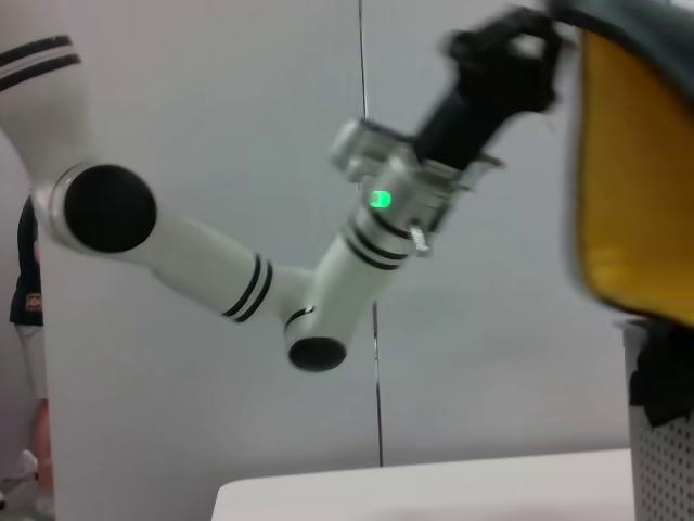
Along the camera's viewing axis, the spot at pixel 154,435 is 0.85m out.
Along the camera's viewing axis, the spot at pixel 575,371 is 0.90m out.
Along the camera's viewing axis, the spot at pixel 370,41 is 0.84m out.
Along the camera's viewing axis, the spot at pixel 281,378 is 0.86m out.
